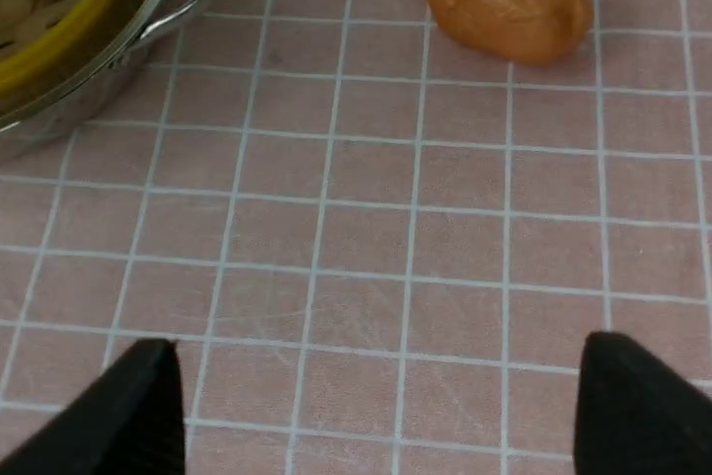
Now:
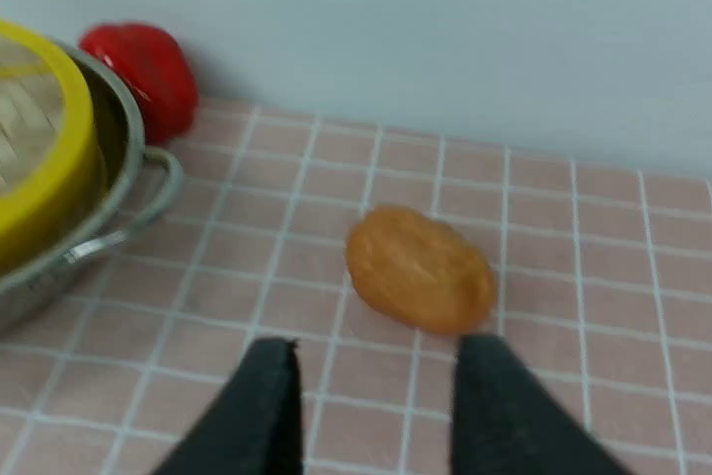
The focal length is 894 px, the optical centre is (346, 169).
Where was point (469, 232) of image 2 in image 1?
out of view
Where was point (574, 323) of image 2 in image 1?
[677, 32]
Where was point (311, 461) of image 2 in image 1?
[415, 206]
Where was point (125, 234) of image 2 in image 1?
[193, 3]
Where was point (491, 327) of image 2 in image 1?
[588, 49]
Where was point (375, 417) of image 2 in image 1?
[474, 156]
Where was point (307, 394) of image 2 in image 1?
[403, 143]
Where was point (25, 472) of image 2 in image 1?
[152, 244]
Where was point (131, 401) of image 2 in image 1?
[234, 166]
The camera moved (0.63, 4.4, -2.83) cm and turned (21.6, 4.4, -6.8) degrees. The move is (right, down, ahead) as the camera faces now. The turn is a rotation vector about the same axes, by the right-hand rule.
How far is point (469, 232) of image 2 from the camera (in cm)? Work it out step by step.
Same point in image 1: out of view, so can't triangulate
Depth ≈ 59.4 cm
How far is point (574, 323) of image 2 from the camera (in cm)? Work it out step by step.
Same point in image 1: (677, 32)
Lens distortion: small
With the camera's turn undone = (677, 32) rotated by (-21.6, -4.4, 6.8) degrees = (600, 409)
Disparity in y = 409 - 323 = 86 px
Pixels from centre = 409 - 169 = 240 px
Depth = (focal length * move down - pixels from centre * move ahead) / disparity = (894 * 4.4 - 240 * (-2.83)) / 86 = (3933.6 - (-679.2)) / 86 = 4612.8 / 86 = 53.6 cm
